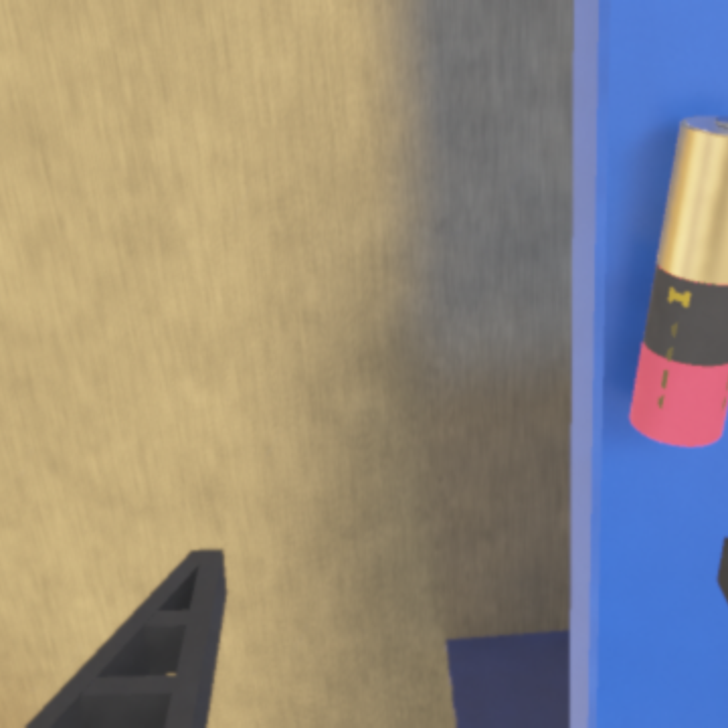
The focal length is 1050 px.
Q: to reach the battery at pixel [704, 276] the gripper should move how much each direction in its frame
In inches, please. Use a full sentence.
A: The hand-frame displacement from the fingertips to the battery at pixel [704, 276] is 2.2 inches right, 0.7 inches up and 2.9 inches forward.
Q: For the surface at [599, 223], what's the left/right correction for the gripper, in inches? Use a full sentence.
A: I need to move sideways to line up with the surface at [599, 223], and the move is 1.5 inches right.
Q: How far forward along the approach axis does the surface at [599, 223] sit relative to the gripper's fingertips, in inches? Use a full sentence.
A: Only counting the approach direction, the surface at [599, 223] is forward of the fingertip plane by 3.7 inches.
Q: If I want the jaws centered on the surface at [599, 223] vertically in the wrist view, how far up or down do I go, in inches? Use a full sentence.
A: Seen from the wrist camera, the surface at [599, 223] sits off the gripper axis vertically, at 0.9 inches up.
